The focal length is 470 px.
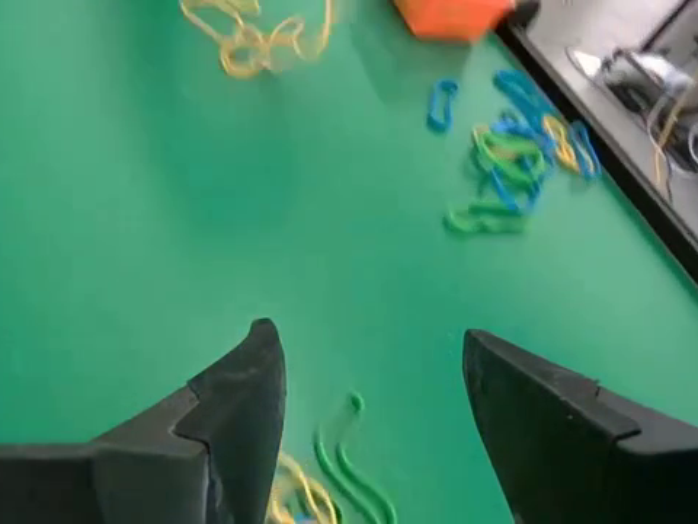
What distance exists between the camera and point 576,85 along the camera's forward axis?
271.1 centimetres

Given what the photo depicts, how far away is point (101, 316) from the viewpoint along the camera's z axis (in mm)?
238

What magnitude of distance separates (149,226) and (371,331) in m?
0.147

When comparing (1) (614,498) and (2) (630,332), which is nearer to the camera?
(1) (614,498)

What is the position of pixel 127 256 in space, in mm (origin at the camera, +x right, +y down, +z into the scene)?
(-125, -3, 261)

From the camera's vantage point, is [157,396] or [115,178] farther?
[115,178]

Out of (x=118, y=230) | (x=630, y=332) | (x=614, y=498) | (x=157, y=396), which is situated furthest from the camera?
(x=630, y=332)

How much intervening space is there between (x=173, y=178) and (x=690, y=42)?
146.75 inches

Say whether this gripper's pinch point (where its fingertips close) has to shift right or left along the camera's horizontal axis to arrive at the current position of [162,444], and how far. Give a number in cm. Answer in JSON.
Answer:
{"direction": "left", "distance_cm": 3.0}

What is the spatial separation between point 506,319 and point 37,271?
28.8cm

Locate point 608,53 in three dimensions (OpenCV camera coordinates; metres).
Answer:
(1.692, -1.364, 3.116)

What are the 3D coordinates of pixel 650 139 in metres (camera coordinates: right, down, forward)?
(1.635, -0.667, 2.596)

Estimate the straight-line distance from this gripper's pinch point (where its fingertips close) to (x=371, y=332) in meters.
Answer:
0.180

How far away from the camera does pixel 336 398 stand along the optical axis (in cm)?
25.6

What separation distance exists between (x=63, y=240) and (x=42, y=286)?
0.029 metres

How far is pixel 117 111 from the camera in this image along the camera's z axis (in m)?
0.317

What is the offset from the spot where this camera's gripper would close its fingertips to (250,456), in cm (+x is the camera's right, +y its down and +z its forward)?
(-2.4, 1.3, -3.2)

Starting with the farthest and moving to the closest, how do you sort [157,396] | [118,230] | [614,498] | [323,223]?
[323,223], [118,230], [157,396], [614,498]

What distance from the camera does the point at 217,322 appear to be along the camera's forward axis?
257mm

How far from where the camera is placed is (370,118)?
1.339 feet

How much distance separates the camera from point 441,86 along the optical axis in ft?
1.550

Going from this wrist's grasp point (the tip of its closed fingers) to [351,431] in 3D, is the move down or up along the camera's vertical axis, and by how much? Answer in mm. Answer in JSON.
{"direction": "down", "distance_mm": 70}

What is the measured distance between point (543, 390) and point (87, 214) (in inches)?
10.56

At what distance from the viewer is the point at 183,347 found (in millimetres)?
243

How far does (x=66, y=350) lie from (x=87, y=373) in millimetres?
16

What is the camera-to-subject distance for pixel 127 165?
0.295 meters

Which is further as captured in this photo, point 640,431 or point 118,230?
point 118,230
